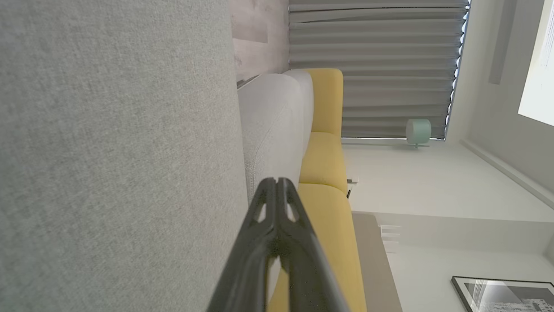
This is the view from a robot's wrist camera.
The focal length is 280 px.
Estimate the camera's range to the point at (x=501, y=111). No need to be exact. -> roughly 287 centimetres
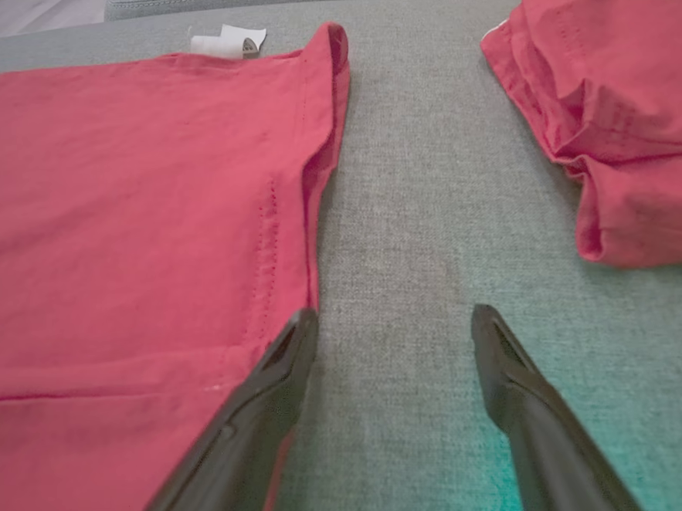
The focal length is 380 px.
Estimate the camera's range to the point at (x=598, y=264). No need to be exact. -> roughly 11 centimetres
